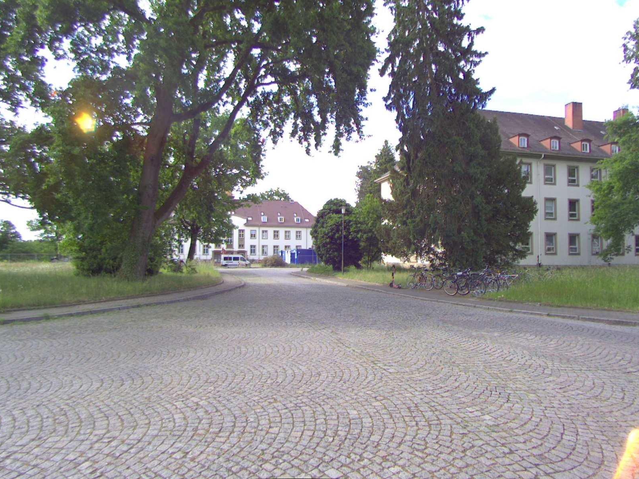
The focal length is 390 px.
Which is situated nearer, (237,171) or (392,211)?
(392,211)

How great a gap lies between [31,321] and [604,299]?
54.3ft

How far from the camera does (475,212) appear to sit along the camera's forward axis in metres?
25.4

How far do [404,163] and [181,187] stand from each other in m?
15.0

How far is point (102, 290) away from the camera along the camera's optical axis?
14123 mm

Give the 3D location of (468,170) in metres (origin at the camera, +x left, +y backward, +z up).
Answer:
(-8.97, -24.20, 3.98)

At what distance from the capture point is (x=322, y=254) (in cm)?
3554

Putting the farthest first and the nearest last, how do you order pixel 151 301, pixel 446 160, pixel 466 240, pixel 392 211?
pixel 392 211, pixel 446 160, pixel 466 240, pixel 151 301

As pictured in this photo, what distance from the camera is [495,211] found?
91.2 feet

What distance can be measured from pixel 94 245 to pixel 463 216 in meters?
23.5

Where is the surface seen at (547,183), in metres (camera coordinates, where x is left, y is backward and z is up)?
(-23.77, -42.31, 5.61)

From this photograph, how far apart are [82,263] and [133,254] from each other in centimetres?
814

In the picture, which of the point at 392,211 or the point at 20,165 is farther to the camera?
the point at 392,211

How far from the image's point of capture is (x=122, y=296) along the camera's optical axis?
552 inches

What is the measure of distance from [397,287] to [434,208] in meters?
9.20

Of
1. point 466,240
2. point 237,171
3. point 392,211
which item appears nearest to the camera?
point 466,240

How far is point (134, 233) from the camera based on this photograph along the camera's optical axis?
18.9 m

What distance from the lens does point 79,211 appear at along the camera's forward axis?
12.9 meters

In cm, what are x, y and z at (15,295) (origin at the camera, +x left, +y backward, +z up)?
(915, -1142, -164)

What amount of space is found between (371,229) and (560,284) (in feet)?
68.2

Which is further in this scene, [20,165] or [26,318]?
[20,165]

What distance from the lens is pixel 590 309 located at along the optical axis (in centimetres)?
1192

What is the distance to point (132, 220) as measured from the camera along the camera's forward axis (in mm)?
18796
